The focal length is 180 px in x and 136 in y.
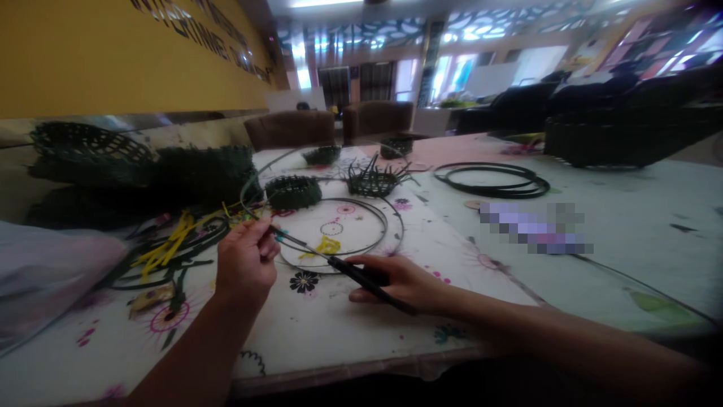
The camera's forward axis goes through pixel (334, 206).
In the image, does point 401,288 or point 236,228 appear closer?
point 401,288

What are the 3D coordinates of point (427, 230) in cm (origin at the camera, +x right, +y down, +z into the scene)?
(20.6, 6.9, 38.9)

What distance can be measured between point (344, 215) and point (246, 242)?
0.302m

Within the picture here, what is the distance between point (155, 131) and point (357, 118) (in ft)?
4.497

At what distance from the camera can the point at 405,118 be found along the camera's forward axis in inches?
62.02

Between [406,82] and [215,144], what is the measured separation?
5098mm

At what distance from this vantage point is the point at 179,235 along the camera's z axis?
44.0 cm

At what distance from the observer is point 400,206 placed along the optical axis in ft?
1.573

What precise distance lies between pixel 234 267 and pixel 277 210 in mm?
353

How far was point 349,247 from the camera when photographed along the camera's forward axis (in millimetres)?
368

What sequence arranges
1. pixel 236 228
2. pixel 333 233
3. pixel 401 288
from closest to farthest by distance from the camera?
pixel 401 288 → pixel 236 228 → pixel 333 233

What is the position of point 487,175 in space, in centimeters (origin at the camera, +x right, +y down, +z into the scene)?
(53.0, -14.6, 60.5)

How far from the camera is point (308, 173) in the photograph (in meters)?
0.792

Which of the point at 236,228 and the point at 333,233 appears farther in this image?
the point at 333,233

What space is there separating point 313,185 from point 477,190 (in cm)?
49.7

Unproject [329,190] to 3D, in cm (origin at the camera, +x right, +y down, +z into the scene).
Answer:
(-1.6, -7.7, 61.3)

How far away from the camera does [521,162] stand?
2.225 feet

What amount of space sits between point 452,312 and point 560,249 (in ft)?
1.145

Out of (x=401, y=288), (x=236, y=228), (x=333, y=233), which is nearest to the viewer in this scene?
(x=401, y=288)

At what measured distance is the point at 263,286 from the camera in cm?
20.3

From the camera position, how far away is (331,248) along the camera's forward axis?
365 millimetres

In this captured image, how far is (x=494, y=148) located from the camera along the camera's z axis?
2.738 ft
